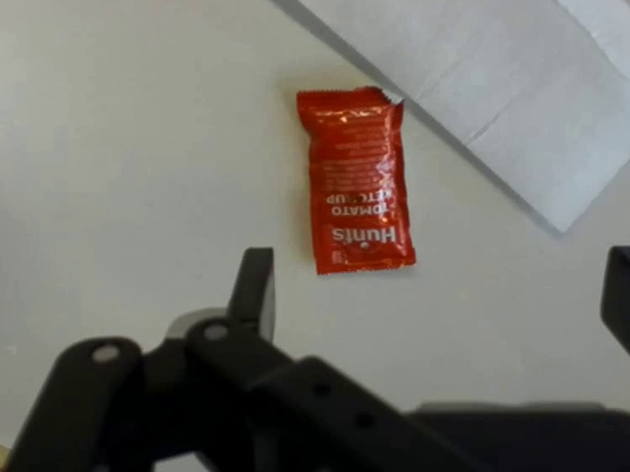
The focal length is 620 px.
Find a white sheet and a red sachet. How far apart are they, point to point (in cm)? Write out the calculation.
White sheet: pixel (500, 34), depth ≈ 21.4 cm
Red sachet: pixel (361, 182), depth ≈ 22.2 cm
Difference in the image plane ≈ 7.0 cm
Depth difference = 22.2 - 21.4 = 0.8 cm
Distance = sqrt(difference in the image plane^2 + depth difference^2) = sqrt(7.0^2 + 0.8^2) = 7.0 cm
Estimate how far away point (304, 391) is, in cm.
9.1
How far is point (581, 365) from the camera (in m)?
0.251
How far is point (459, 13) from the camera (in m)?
0.211
